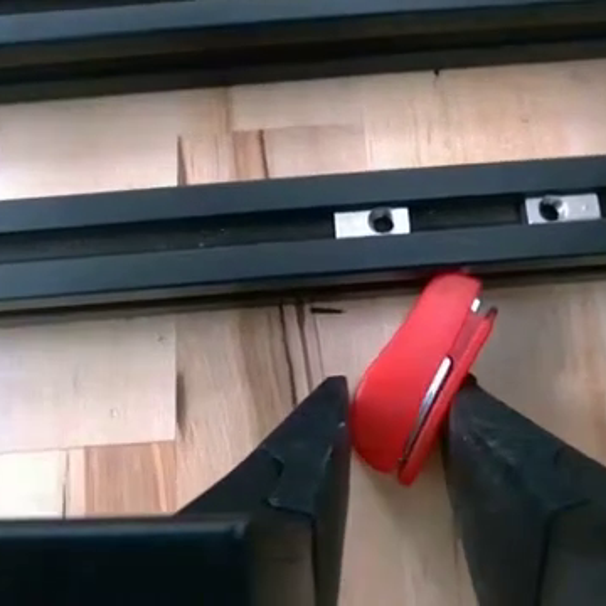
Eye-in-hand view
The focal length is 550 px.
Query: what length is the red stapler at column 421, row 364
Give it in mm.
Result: around 41 mm
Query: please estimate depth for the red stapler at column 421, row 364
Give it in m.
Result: That's 0.10 m.
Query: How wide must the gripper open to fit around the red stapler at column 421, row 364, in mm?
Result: About 16 mm across.
